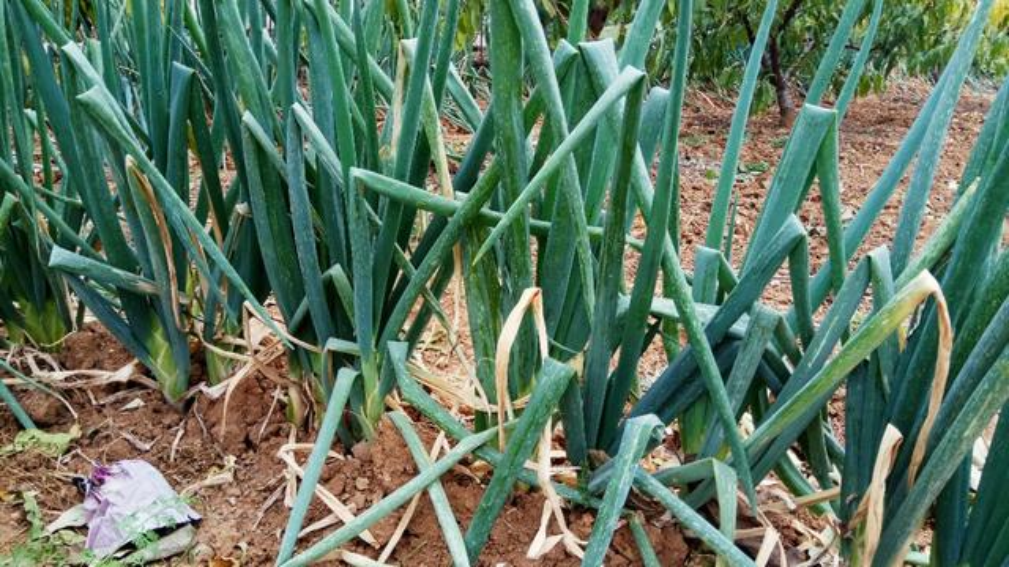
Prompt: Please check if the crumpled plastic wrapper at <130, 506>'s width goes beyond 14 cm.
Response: No.

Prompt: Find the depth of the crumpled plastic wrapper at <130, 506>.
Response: 134 cm.

